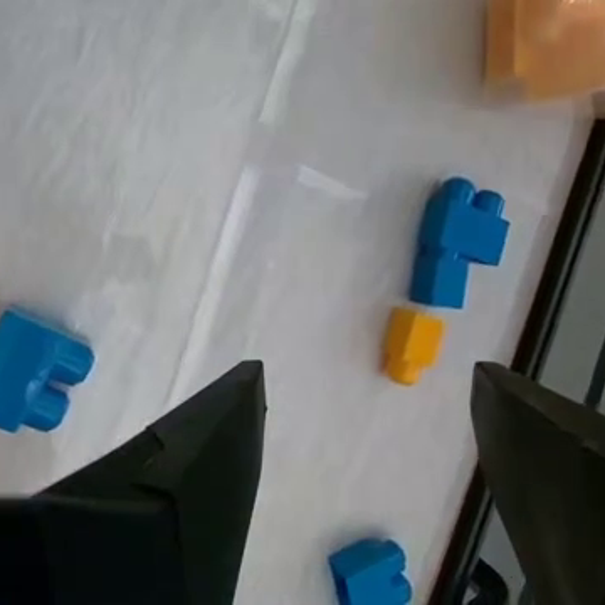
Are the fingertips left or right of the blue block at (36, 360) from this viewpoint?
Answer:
Right
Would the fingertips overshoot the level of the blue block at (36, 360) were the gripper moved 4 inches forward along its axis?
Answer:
Nope
